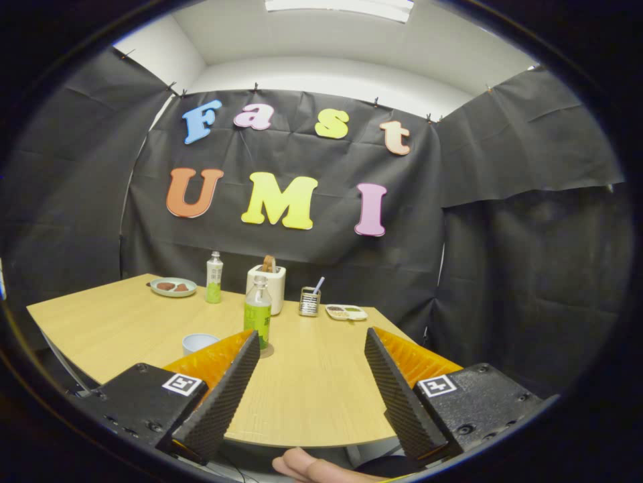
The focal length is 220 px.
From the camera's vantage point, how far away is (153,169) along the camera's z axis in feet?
2.948

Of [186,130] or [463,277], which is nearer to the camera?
[463,277]

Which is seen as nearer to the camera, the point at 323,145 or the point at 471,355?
the point at 471,355

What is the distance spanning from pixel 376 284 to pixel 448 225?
519mm

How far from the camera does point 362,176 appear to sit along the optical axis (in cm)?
105.8

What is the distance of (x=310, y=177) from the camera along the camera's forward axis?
3.415ft

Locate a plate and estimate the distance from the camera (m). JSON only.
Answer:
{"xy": [173, 286], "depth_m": 0.712}

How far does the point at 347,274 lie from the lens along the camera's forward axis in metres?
1.009

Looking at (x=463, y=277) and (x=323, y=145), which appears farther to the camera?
(x=323, y=145)

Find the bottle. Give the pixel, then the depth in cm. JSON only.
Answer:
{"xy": [258, 312], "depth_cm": 43.7}

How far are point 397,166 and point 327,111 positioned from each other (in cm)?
56.8

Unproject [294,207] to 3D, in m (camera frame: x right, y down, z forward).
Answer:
(-0.129, -0.185, 1.013)

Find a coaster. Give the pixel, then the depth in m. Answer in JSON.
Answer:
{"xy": [266, 351], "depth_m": 0.436}

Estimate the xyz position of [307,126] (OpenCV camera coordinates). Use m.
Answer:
(-0.077, -0.746, 1.054)

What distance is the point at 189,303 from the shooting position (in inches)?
25.15

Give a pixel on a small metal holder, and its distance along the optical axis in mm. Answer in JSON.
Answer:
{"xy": [309, 302], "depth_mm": 769}

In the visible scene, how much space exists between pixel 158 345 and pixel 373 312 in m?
0.809

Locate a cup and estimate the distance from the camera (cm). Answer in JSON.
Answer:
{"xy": [197, 343], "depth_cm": 30.5}

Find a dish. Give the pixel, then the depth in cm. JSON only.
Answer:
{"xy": [346, 312], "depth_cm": 78.1}

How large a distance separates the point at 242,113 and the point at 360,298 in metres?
1.383

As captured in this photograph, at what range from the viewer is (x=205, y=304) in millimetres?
671

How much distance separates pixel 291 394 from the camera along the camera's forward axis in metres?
0.279

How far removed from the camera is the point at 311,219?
1.015 metres
